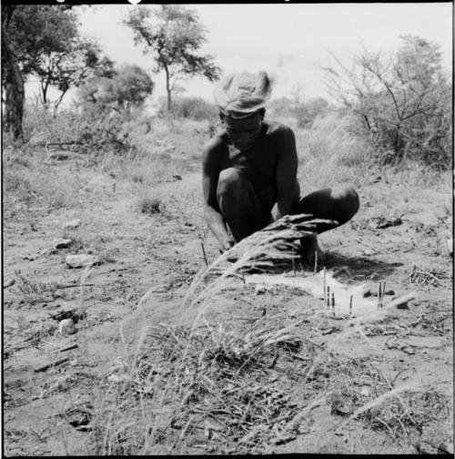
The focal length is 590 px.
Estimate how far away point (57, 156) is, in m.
7.668
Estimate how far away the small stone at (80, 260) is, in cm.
383.0
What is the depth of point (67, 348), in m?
2.611
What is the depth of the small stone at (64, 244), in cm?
420.3
